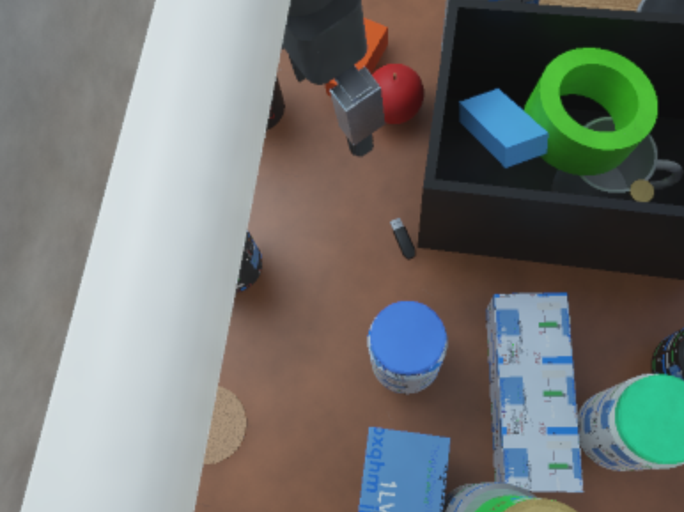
Operator: What's the length of the vector from the point at (x=385, y=232) to the jar @ (x=645, y=424)?
Robot: Approx. 13.6 in
Operator: distance from camera to the point at (x=201, y=443)?
Robot: Approx. 9.9 in
Operator: From this vantage point, how far off is the jar @ (x=645, y=424)?
Robot: Approx. 23.7 in
Operator: How far is the point at (x=140, y=296) away from the point at (x=349, y=296)?
Robot: Approx. 22.1 in
Operator: Can you tell how far the point at (x=445, y=201) is from the camera?
Robot: Approx. 26.5 in
